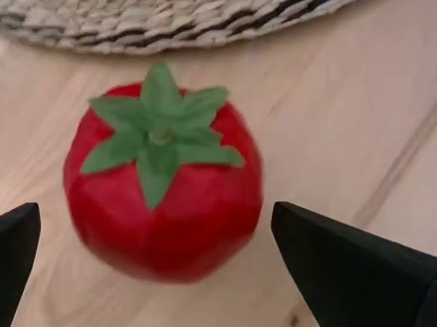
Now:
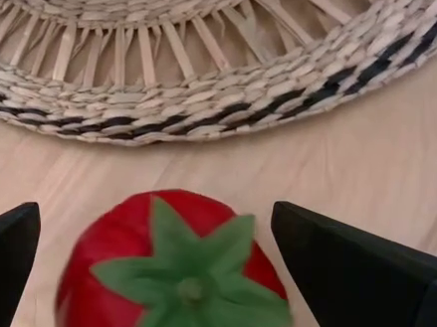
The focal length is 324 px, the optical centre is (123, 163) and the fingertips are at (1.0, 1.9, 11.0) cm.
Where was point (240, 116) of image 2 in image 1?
[246, 21]
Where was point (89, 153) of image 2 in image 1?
[103, 66]
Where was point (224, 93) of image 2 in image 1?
[232, 2]
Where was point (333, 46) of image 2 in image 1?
out of view
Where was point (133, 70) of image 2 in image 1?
out of view
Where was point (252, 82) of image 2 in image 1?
out of view
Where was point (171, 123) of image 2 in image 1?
[181, 31]
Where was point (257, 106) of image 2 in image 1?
[263, 11]
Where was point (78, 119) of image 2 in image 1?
[93, 33]
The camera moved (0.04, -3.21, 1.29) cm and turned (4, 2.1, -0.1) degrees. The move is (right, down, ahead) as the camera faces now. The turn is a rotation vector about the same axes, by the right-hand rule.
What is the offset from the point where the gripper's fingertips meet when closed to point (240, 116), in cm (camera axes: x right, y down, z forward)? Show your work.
In image 1: (246, 21)
Lens distortion: small
Corrected for the turn = (246, 21) rotated by (-4, -2.1, 0.1) degrees = (230, 49)
Disparity in y = 49 - 116 = -67 px
Pixels from centre = 49 - 163 = -114 px
Depth = (focal length * move down - pixels from centre * move ahead) / disparity = (324 * (-3.21) - (-114) * 1.29) / (-67) = (-1040.04 - (-147.06)) / (-67) = -892.98 / (-67) = 13.3 cm
Right of the camera = (x - centre x) * depth / focal length = (240 - 123) * 13.3 / 324 = 4.8 cm
Down from the camera = (y - centre y) * depth / focal length = (116 - 163) * 13.3 / 324 = -1.9 cm
From the fingertips = (right, down, depth) - fingertips = (4.8, -1.9, 13.3) - (1.0, 1.9, 11.0) = (3.8, -3.8, 2.3) cm
Between the fingers? no
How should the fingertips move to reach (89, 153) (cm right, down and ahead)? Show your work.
In image 1: (103, 66)
Lens distortion: small
Corrected for the turn = (103, 66) rotated by (-4, -2.1, 0.1) degrees = (92, 90)
Disparity in y = 90 - 153 = -63 px
Pixels from centre = 90 - 163 = -73 px
Depth = (focal length * move down - pixels from centre * move ahead) / disparity = (324 * (-3.21) - (-73) * 1.29) / (-63) = (-1040.04 - (-94.17)) / (-63) = -945.87 / (-63) = 15.0 cm
Right of the camera = (x - centre x) * depth / focal length = (89 - 123) * 15.0 / 324 = -1.6 cm
Down from the camera = (y - centre y) * depth / focal length = (153 - 163) * 15.0 / 324 = -0.5 cm
From the fingertips = (right, down, depth) - fingertips = (-1.6, -0.5, 15.0) - (1.0, 1.9, 11.0) = (-2.6, -2.4, 4.0) cm
Between the fingers? no
